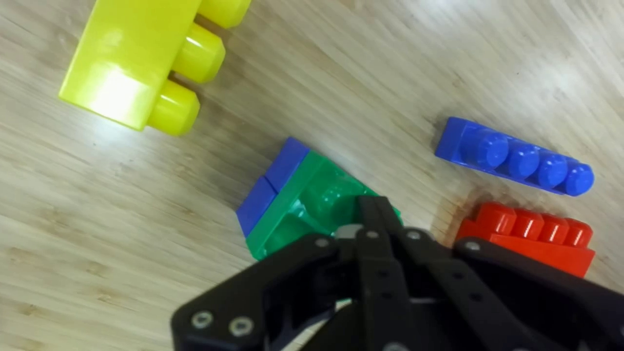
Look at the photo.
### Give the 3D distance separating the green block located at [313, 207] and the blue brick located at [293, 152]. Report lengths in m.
0.040 m

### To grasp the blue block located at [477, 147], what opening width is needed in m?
0.028 m

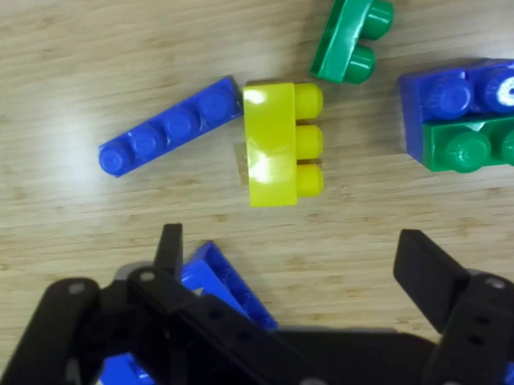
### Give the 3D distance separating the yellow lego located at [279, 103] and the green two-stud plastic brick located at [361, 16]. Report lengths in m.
0.078 m

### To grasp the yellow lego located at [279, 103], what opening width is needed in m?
0.059 m

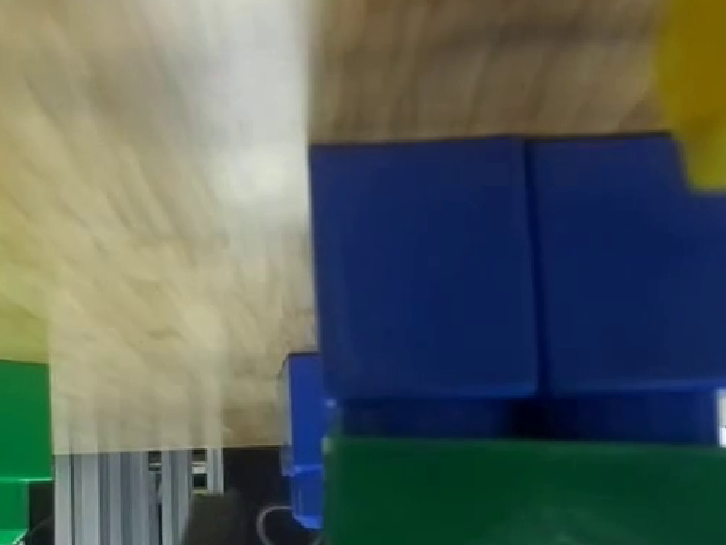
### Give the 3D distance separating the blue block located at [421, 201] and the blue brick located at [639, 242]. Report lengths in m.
0.030 m

